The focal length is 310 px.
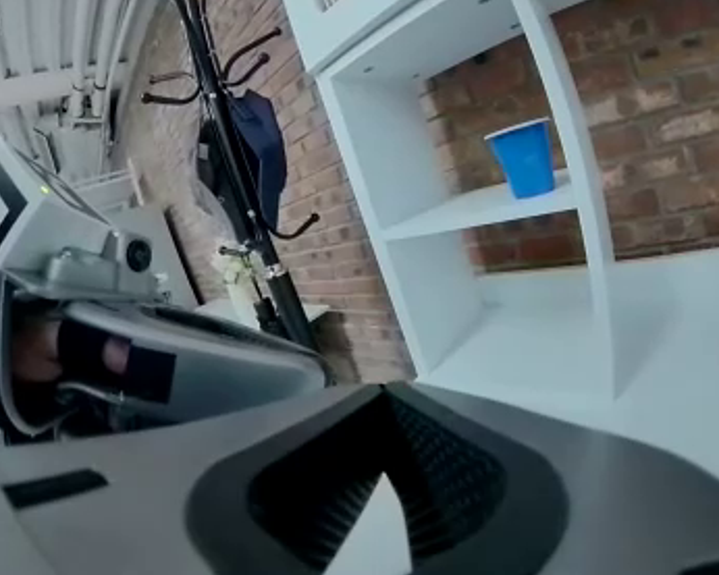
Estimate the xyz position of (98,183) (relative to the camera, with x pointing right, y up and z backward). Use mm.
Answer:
(-2376, 824, -2303)

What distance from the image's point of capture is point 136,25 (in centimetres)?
134.3

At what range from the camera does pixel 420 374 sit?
517 millimetres

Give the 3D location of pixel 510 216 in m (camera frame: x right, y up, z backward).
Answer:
(0.159, 0.071, -0.302)

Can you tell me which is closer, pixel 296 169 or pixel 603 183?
pixel 603 183

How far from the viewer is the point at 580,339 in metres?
0.42

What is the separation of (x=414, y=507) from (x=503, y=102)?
2.085 ft

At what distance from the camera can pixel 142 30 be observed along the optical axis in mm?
1412

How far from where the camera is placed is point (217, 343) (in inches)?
4.37

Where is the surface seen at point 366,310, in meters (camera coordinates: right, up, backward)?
(0.024, -0.077, -1.058)

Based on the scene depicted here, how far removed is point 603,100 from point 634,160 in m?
0.12

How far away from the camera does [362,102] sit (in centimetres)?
41.7

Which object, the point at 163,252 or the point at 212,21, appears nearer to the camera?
the point at 212,21

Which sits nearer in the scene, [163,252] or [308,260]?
[308,260]

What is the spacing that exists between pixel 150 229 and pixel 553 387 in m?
2.42

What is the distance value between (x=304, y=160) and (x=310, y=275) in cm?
43.2

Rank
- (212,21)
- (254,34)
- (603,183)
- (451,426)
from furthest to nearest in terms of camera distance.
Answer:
(212,21)
(254,34)
(603,183)
(451,426)

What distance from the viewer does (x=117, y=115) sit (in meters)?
2.46

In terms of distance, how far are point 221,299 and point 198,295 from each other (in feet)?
1.88

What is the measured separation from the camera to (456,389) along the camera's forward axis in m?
0.45

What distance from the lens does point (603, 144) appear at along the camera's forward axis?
0.42m

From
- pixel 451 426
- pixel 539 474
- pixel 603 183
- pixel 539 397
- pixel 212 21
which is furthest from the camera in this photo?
pixel 212 21

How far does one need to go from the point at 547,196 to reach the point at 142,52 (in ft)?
8.51
